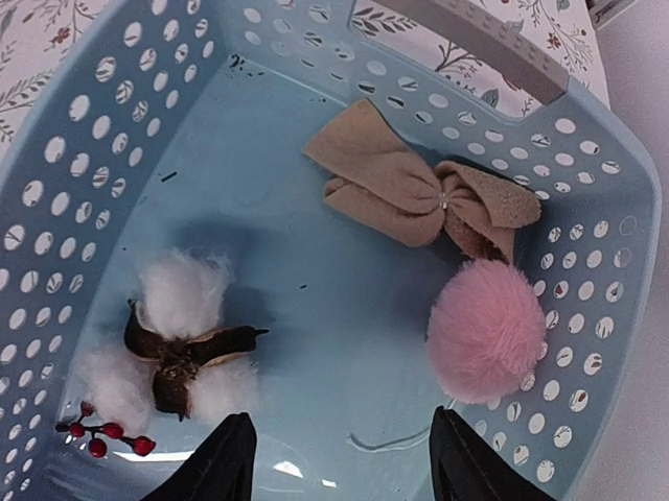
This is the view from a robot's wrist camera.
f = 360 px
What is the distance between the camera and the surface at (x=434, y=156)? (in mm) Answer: 170 millimeters
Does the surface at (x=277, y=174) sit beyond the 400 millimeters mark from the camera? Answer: Nope
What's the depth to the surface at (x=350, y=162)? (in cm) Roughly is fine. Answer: 16 centimeters
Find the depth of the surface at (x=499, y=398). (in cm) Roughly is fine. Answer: 13 centimeters
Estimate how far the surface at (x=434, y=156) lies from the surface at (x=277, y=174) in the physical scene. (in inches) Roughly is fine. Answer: 3 inches
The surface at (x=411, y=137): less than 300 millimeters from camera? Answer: Yep
